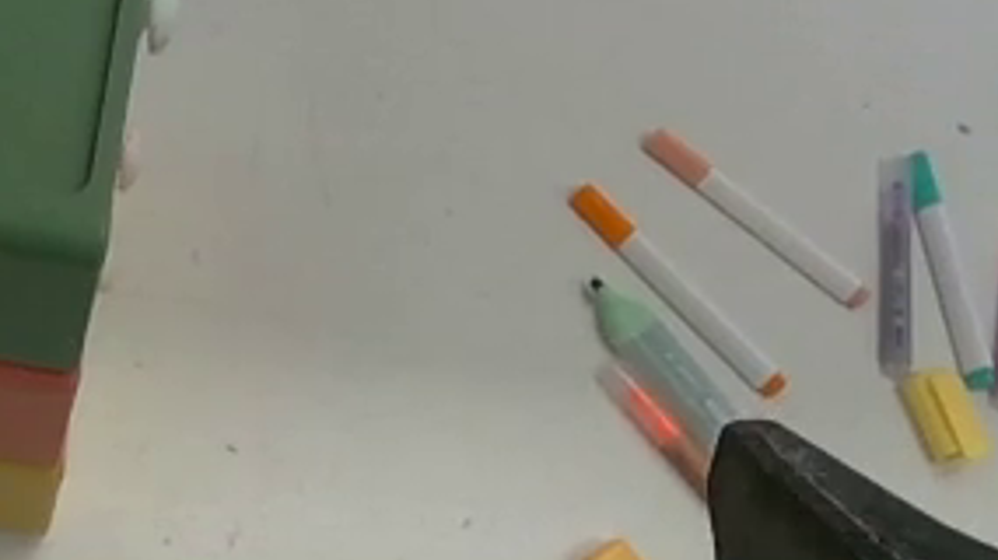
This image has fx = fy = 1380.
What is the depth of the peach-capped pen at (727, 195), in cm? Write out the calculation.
Actual span: about 12.5 cm
Endpoints: (649, 134), (864, 302)
Span in the image = sqrt((864 - 649)^2 + (302 - 134)^2) = 273 px
Depth = focal length * actual span / span in the image = 1380 * 12.5 / 273 = 63.2 cm
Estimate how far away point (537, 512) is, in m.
0.541
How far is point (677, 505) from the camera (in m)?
0.557
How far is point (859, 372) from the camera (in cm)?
61.3
